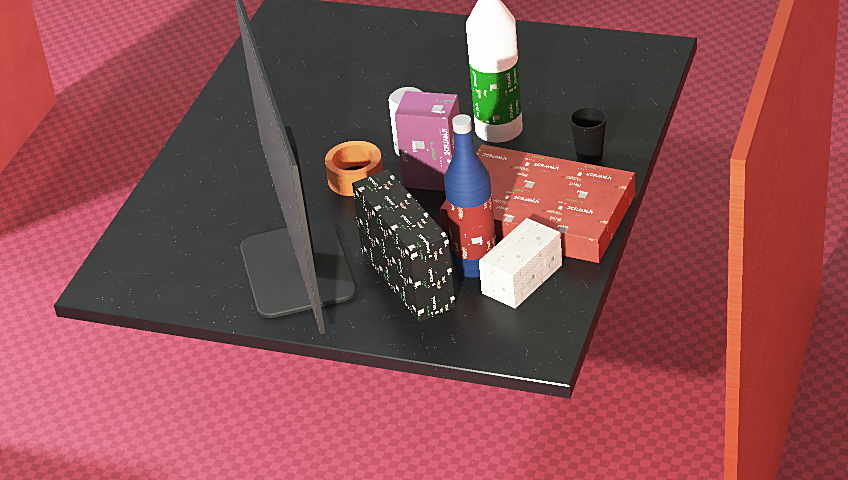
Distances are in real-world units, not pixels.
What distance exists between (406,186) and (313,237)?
210mm

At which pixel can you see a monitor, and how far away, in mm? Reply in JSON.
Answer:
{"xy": [276, 246], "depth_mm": 3214}

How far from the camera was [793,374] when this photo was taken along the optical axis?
358.3 centimetres

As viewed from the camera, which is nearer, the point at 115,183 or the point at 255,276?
the point at 255,276

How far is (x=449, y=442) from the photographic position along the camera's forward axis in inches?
144.78

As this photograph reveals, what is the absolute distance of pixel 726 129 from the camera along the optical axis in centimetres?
439.0

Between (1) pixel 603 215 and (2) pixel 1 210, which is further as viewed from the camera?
(2) pixel 1 210

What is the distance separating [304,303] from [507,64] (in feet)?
1.93

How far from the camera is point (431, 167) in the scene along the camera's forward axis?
129.14 inches

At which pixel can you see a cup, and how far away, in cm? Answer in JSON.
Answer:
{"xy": [588, 133], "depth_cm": 327.6}

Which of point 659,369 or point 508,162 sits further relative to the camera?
point 659,369

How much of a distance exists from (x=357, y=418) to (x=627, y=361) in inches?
22.40

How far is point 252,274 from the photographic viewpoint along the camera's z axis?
10.373ft

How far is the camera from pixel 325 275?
3.14m

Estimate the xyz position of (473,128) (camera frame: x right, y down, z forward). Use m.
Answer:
(0.092, -0.208, 3.447)

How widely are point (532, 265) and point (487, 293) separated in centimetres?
9.3

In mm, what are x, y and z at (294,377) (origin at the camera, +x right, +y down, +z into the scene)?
(-271, 287, 3862)

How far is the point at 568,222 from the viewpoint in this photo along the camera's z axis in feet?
10.27

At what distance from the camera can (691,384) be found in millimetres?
3742
